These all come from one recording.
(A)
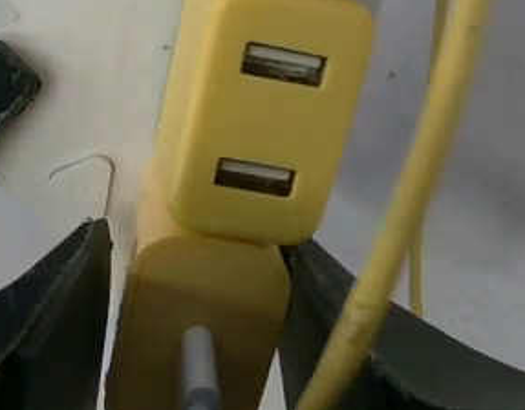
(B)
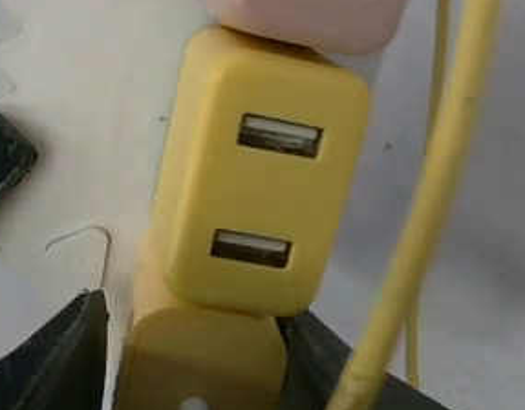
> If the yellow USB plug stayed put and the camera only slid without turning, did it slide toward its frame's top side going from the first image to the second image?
Yes
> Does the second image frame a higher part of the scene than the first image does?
Yes
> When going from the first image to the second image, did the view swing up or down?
Up
